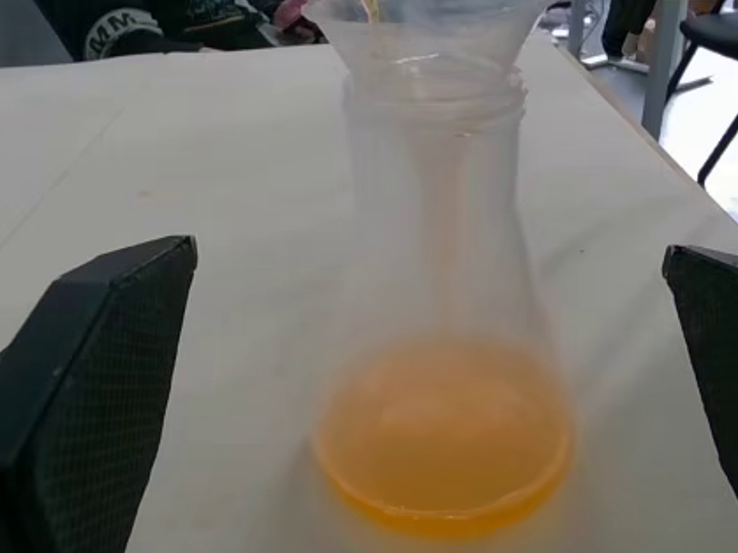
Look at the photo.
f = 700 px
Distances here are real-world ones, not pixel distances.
Operator: How far do you reckon the point at (x=57, y=184) is from the point at (x=527, y=508)?
Robot: About 36.5cm.
Operator: How far do you reckon the point at (x=39, y=229) is from the point at (x=221, y=18)?
Robot: About 74.6cm.
Operator: How far do you reckon the point at (x=157, y=293) is from the point at (x=73, y=161)?
Robot: About 44.3cm.
Operator: is the point at (x=39, y=229) behind the point at (x=157, y=293) depth-wise
Robot: yep
